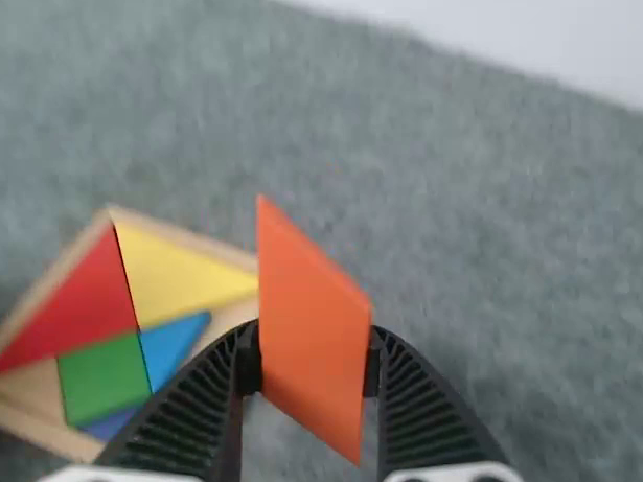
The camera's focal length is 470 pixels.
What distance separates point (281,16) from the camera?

Roughly 0.381 m.

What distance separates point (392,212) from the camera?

Roughly 0.283 m.

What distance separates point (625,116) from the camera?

Roughly 0.338 m.

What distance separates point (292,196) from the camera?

Roughly 0.287 m.

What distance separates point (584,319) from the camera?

Roughly 0.252 m.

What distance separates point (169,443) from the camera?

Roughly 0.083 m.

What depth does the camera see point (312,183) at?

Roughly 0.292 m.

